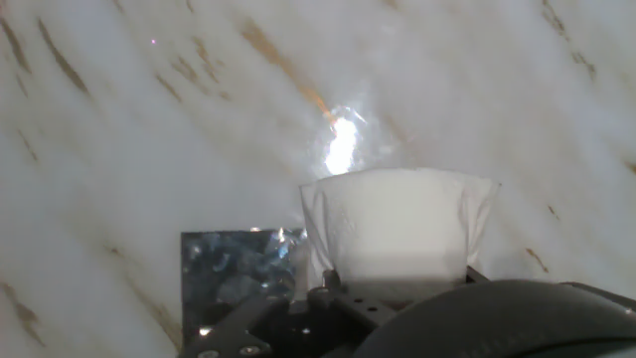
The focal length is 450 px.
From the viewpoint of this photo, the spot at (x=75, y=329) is 0.33 meters away.
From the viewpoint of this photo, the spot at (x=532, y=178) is 0.33 meters away.
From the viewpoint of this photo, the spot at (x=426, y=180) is 0.18 meters away.
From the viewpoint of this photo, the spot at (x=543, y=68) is 0.33 meters away.
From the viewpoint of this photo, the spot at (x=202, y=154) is 0.34 meters away.
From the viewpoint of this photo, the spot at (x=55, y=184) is 0.34 meters away.
